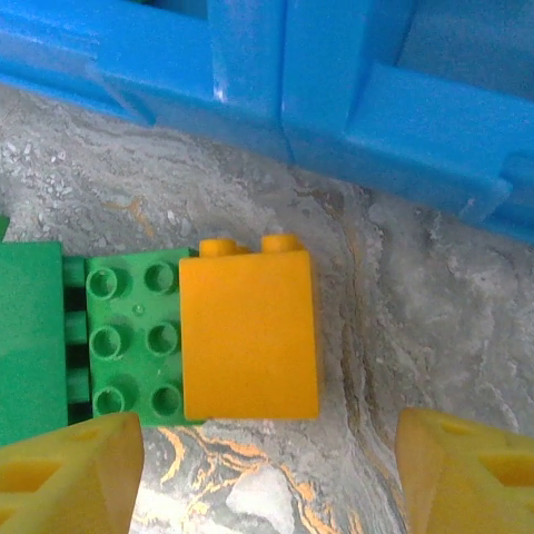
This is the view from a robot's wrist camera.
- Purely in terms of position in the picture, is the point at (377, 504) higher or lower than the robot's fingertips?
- Lower.
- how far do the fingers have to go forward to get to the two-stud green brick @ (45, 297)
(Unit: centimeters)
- 2.9 centimeters.
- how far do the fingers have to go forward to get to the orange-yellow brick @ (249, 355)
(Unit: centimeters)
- 1.3 centimeters.
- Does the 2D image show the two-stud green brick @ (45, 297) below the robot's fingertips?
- No.
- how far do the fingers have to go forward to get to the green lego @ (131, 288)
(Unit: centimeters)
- 3.6 centimeters.
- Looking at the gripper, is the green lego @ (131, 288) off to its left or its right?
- Left.
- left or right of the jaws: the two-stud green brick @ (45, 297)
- Left.
